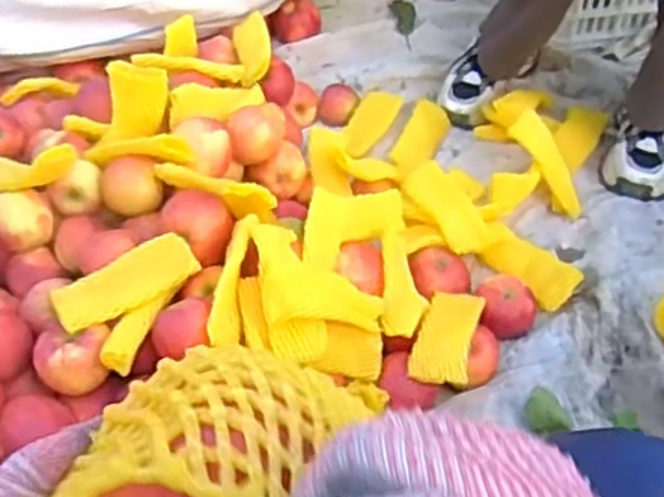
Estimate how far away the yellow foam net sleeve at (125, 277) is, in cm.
95.0
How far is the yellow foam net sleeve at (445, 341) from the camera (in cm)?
104.8
